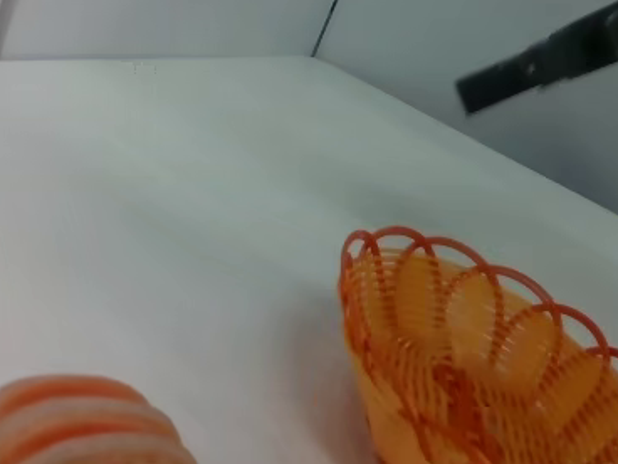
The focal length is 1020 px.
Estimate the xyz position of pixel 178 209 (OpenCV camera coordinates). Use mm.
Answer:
(-63, -11, 496)

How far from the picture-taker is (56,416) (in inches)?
10.29

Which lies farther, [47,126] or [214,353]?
[47,126]

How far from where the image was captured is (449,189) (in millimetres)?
703

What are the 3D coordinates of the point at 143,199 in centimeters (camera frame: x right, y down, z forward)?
(-7.9, -1.6, 48.9)

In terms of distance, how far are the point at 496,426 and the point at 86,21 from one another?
37.3cm

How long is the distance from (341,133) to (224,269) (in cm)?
28.9

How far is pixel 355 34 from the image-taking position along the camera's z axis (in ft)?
2.975

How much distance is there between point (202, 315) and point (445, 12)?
0.532 m

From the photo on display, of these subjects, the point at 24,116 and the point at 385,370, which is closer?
the point at 385,370

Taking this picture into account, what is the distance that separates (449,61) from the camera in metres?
0.877

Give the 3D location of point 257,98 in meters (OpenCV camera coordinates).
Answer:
(-0.036, -0.095, 0.721)

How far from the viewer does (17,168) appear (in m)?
0.466

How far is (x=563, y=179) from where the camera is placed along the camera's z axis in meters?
0.859

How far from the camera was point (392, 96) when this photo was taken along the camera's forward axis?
89.5 centimetres

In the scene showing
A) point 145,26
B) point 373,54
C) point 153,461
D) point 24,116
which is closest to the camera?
point 153,461

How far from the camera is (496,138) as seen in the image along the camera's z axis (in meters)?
0.875

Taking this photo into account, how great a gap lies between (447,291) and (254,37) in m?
0.438

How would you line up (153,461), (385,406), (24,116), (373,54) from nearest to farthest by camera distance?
(153,461) < (385,406) < (24,116) < (373,54)

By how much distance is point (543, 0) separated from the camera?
833mm

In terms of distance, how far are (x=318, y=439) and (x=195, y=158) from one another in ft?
0.783

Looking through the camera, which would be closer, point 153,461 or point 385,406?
point 153,461

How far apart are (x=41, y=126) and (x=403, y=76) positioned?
44.3 cm
